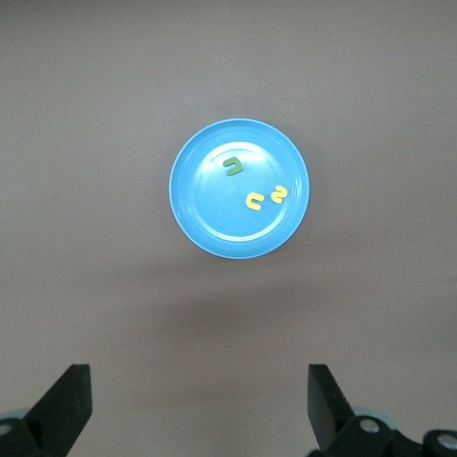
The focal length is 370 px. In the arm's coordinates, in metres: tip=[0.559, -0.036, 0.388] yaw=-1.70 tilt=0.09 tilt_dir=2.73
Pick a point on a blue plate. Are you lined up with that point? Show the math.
Blue plate: at (238, 176)
Going straight down, the gripper lands at: (223, 229)
Offset right in the picture ≈ 0.023 m
Offset up in the picture ≈ 0.076 m
Picture right, in the arm's axes = (cos(yaw), sin(yaw)) = (cos(-1.70), sin(-1.70)) = (-0.129, -0.992)
Picture up, in the arm's axes = (-sin(yaw), cos(yaw)) = (0.992, -0.129)
Move = offset right * picture right + offset up * picture up = 0.023 * (-0.129, -0.992) + 0.076 * (0.992, -0.129) = (0.072, -0.033) m
New position = tip + move = (0.559, -0.036) + (0.072, -0.033) = (0.631, -0.069) m
Distance to move = sqrt(0.072^2 + (-0.033)^2) = 0.079 m
Lined up (within 0.02 m)? 0.079 >= 0.02, so no
